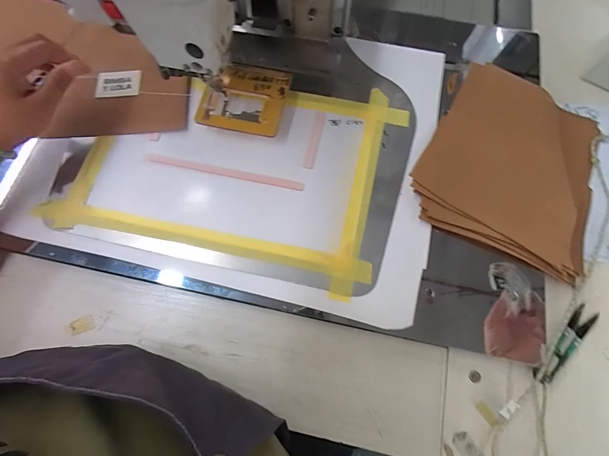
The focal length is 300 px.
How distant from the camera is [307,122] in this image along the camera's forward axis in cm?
38.4

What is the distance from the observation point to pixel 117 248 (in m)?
0.340

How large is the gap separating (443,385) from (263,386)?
19.2 cm

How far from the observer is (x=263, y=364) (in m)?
0.323

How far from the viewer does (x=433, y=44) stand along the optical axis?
41.7 centimetres

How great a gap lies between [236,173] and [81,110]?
0.259 meters

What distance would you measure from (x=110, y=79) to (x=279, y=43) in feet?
0.776

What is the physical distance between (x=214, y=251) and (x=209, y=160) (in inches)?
4.66

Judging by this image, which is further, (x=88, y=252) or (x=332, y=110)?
(x=332, y=110)

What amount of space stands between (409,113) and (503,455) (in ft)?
1.287

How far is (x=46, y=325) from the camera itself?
33.4 centimetres

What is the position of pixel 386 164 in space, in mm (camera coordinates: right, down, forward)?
(102, -79, 372)

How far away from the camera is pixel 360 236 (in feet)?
1.123

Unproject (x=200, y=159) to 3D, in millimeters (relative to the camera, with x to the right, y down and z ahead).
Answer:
(-132, -87, 374)

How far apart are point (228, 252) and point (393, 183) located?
0.702 feet

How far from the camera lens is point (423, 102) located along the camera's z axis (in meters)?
0.397

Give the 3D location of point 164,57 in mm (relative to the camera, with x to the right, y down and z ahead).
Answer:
(-147, -179, 311)

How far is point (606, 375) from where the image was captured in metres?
0.316

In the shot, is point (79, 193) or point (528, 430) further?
point (79, 193)

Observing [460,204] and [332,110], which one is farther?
[332,110]

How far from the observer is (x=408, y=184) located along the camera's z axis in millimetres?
353
